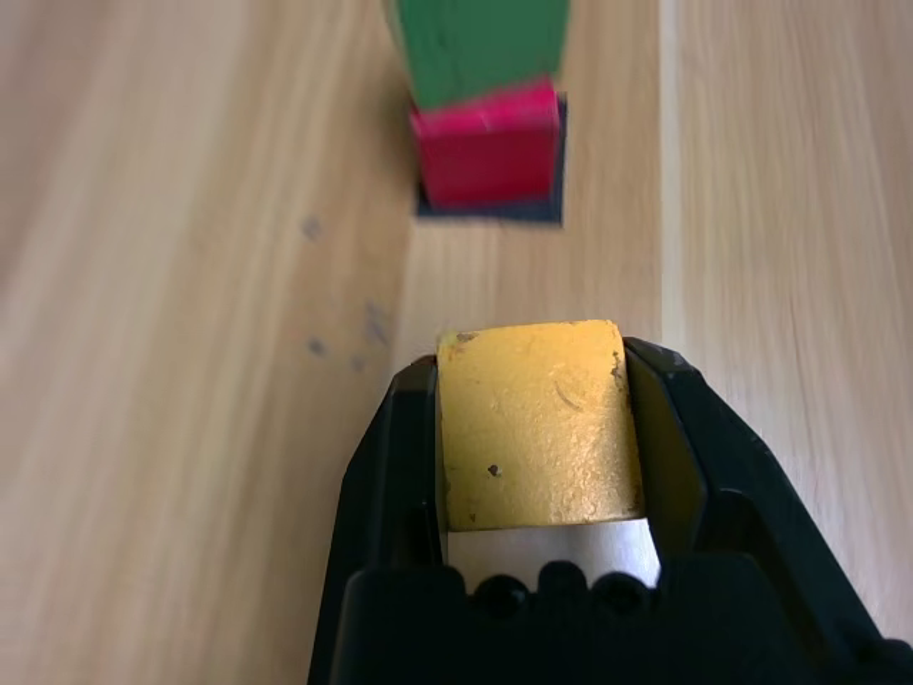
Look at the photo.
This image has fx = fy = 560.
With y measured downward from the top of the image, whose center has the lower y number, the yellow block seen at <537, 421> or the green block seen at <467, 49>? the green block
Making a collage where they overlap and the real depth order is kept, which of the red block seen at <490, 149> or the yellow block seen at <537, 421> goes in front? the yellow block
Someone ordered these by distance from the lens, farthest first: the yellow block seen at <537, 421>, then the red block seen at <490, 149>. Is that wrong or correct? wrong
